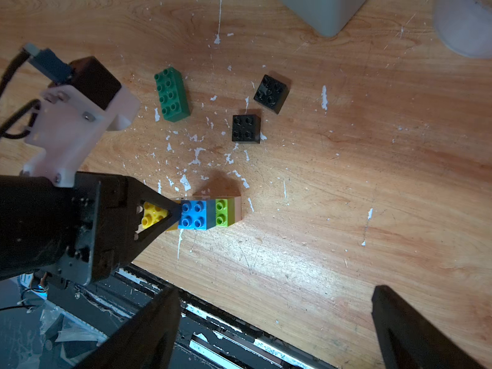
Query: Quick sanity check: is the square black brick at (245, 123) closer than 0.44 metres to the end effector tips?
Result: yes
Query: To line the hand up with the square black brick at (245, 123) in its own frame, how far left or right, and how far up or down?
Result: 0.040 metres to the left, 0.031 metres up
